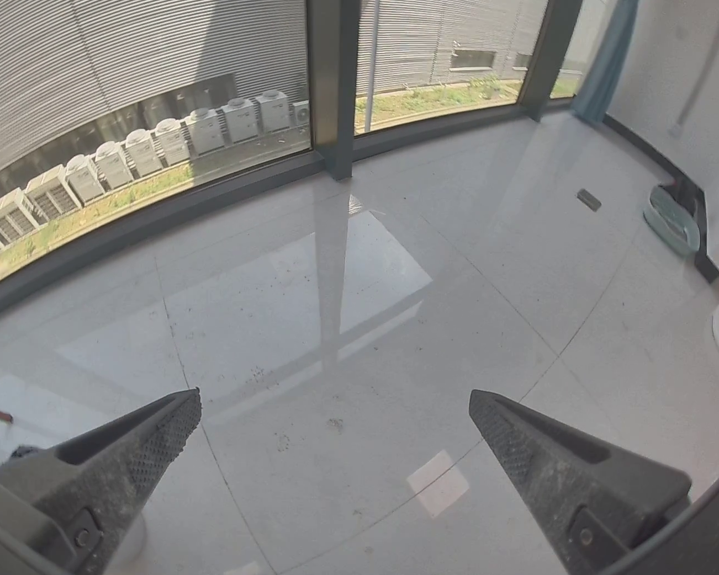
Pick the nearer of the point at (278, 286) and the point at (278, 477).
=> the point at (278, 477)
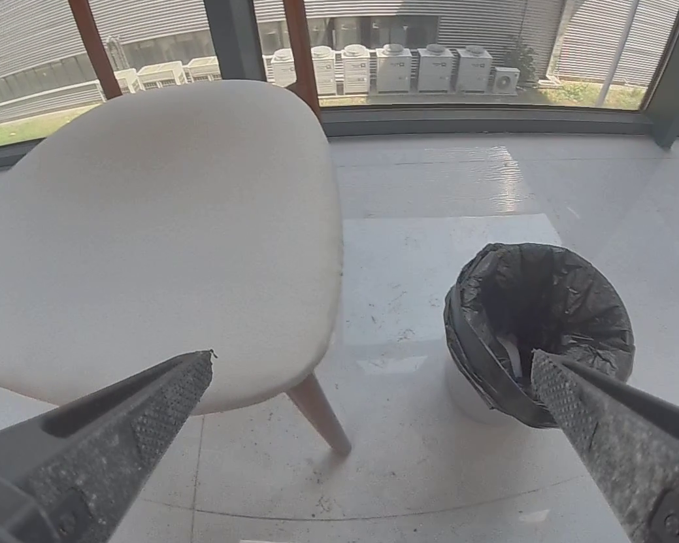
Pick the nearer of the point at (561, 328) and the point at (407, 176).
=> the point at (561, 328)
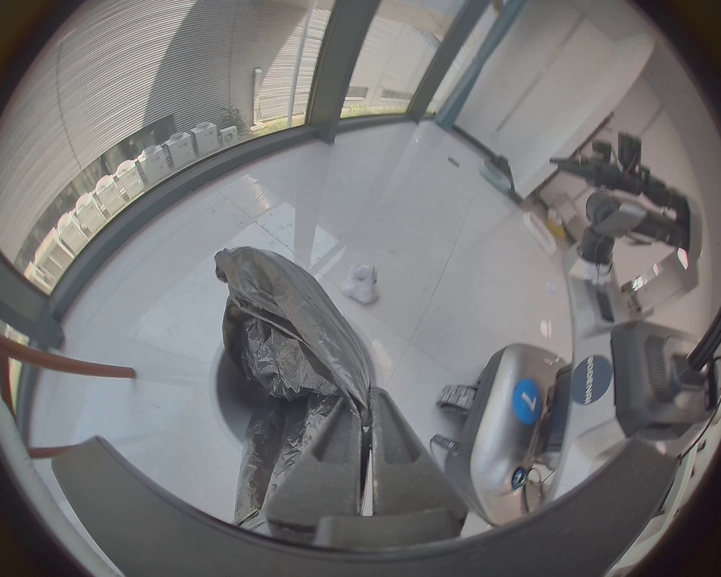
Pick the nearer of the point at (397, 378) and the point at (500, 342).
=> the point at (397, 378)
